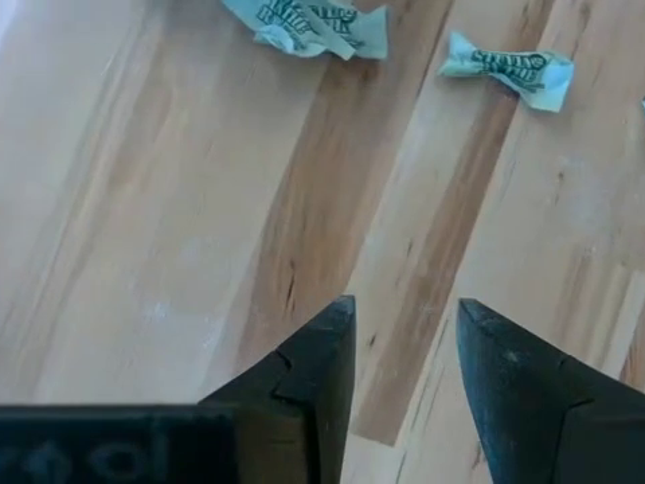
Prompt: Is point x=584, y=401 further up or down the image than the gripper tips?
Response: down

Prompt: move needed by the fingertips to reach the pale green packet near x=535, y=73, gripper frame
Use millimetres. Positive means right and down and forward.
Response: [+63, -62, +113]

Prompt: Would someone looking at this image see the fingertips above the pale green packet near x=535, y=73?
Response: no

